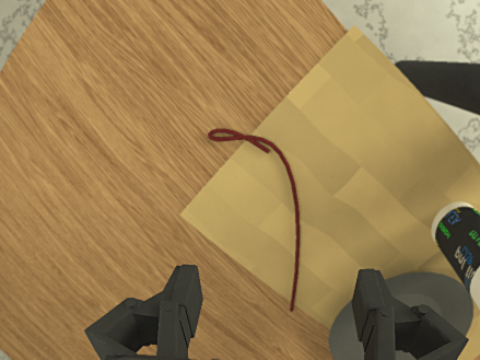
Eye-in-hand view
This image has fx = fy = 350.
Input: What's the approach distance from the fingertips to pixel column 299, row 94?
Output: 269 mm
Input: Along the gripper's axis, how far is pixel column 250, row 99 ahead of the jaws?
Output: 272 mm
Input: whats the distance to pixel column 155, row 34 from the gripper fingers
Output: 334 mm
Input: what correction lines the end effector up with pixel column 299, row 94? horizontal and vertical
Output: right by 19 mm / up by 13 mm
